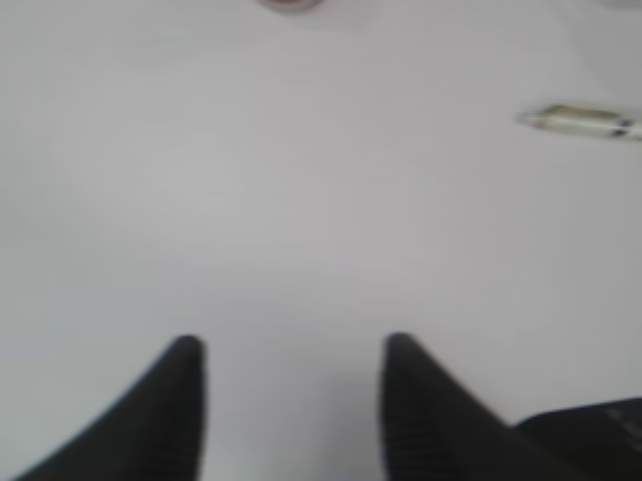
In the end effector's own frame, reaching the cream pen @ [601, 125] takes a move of 18.3 centimetres to the right, 0.0 centimetres up and 24.6 centimetres forward.
